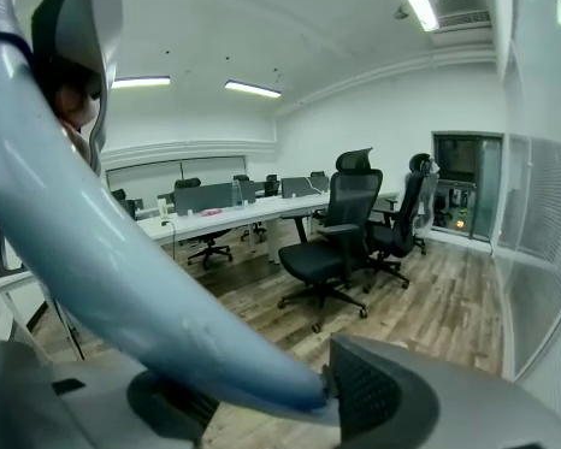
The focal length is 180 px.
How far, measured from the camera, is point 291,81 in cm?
374.6

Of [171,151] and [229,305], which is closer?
[229,305]

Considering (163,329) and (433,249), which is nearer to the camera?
(163,329)

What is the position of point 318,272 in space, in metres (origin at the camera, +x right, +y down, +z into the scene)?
(0.225, 0.281, 1.030)

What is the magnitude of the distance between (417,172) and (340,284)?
3.776 ft

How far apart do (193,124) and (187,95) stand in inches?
27.02

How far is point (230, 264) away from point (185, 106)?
376.6cm

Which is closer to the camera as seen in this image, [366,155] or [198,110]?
[366,155]

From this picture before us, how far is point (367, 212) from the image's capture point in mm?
1105

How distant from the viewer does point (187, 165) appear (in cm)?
427.4

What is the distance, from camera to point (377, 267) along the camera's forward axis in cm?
163.5

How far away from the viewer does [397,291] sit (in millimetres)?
1433

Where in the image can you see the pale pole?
[119,237]

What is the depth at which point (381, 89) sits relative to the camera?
9.059ft

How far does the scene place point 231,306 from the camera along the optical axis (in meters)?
1.468

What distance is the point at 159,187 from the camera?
156.25 inches

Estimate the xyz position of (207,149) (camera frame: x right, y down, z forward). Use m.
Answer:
(-1.737, -1.827, 4.121)

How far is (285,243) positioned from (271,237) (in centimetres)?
75.5
